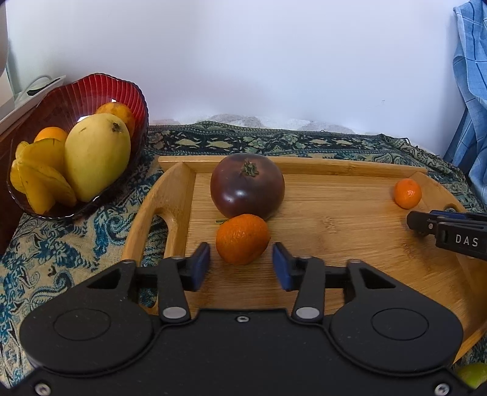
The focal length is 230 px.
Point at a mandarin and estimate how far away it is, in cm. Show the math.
Position in the image: (242, 238)
Endpoints: (216, 248), (269, 231)
Apparent span = √((269 − 216)² + (248 − 231)²) = 56 px
Real span ≈ 3.9 cm
Depth = focal length × real span ÷ apparent span = 230 × 3.9 ÷ 56 = 16.0 cm
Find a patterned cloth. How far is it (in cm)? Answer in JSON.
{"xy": [76, 243], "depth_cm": 18.2}
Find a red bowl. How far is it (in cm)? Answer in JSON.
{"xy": [121, 91], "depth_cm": 25.8}
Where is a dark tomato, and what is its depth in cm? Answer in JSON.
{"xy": [247, 186], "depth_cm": 17.9}
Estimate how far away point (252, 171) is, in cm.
18.5
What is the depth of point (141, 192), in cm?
23.7
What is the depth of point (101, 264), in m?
0.166
